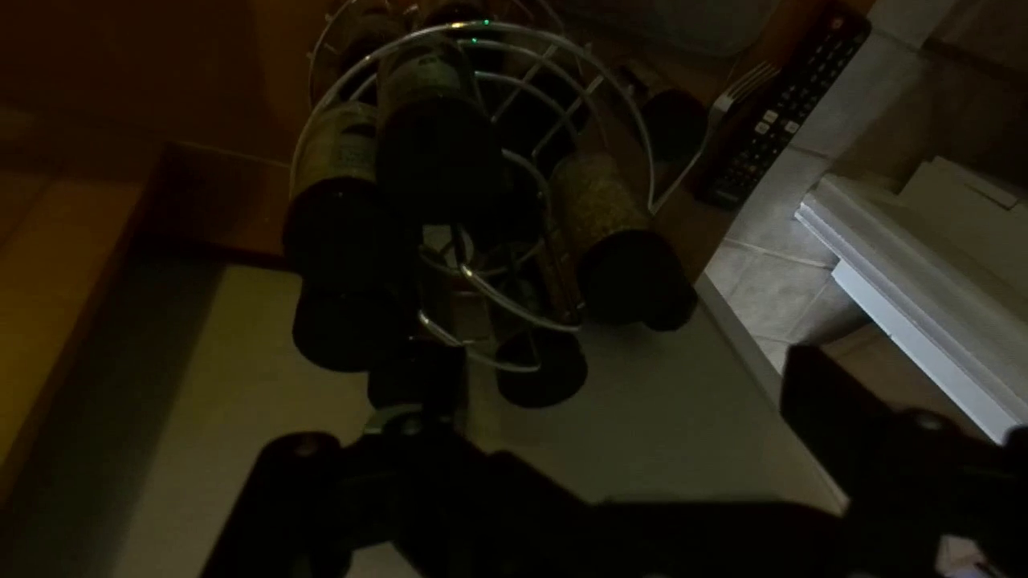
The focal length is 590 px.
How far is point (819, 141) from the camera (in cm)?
153.7
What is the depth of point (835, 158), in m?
1.58
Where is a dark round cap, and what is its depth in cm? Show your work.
Location: (437, 157)
Endpoints: (428, 97), (448, 222)
Size in pixels = sqrt((448 - 428)^2 + (222 - 97)^2) = 127 px
Real size: about 4.5 cm
Distance = focal length * real size / size in pixels = 590 * 4.5 / 127 = 20.9 cm
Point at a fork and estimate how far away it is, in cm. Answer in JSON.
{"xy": [761, 73], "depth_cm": 44.5}
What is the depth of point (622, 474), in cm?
47.0
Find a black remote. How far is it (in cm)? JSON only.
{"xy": [826, 50], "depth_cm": 43.0}
